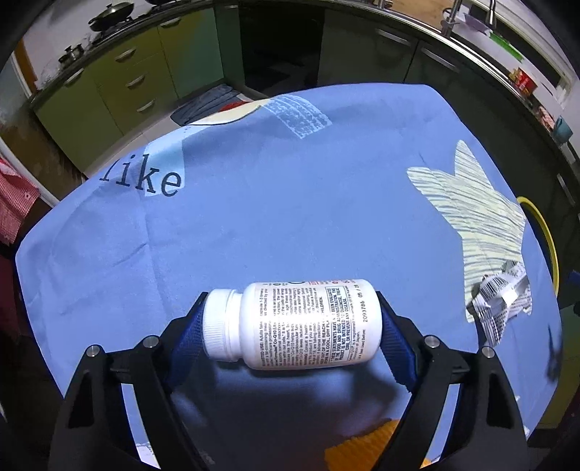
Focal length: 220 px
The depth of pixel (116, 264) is 14.0 centimeters.
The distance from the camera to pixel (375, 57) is 58.6 centimeters.
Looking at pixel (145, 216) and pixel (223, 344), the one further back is pixel (145, 216).
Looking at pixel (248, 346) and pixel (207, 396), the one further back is pixel (207, 396).
